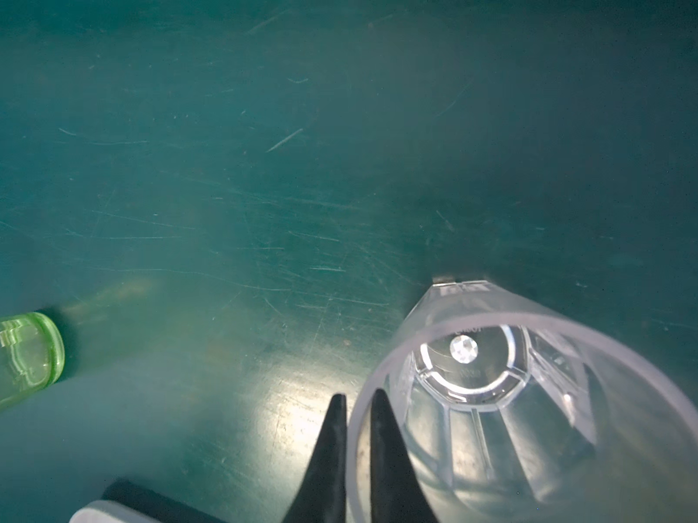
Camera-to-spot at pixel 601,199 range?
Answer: The depth is 13.6 cm.
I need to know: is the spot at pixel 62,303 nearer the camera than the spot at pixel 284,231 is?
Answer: No.
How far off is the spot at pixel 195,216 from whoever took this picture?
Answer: Roughly 19.4 cm from the viewpoint.
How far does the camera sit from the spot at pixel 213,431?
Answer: Close to 20.7 cm.
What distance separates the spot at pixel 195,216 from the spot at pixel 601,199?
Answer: approx 22.7 cm
